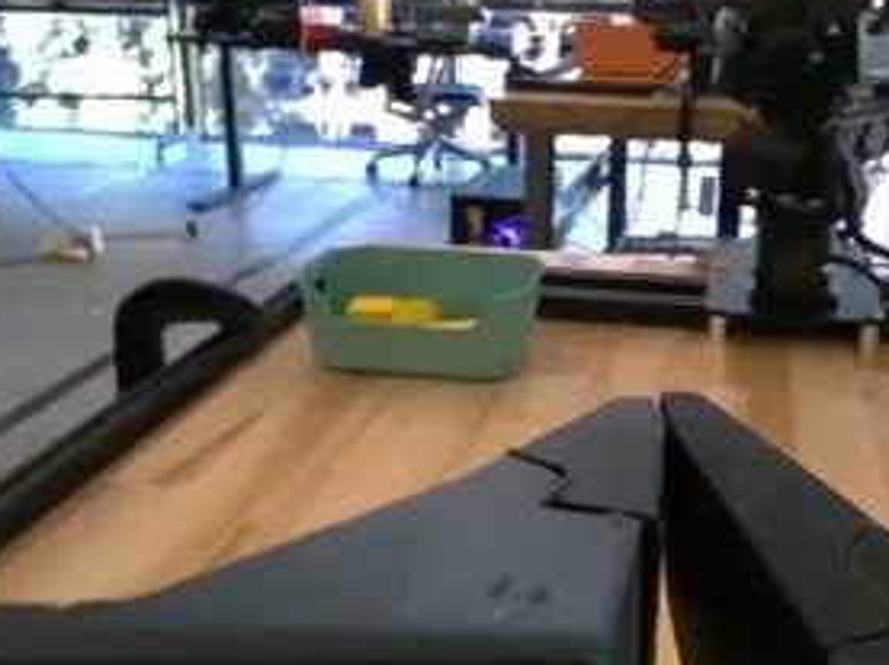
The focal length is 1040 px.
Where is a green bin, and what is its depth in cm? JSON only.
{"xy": [357, 351], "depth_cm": 67.4}
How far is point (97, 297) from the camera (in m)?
3.612
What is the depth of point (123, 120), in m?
4.851
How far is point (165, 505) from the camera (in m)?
0.509
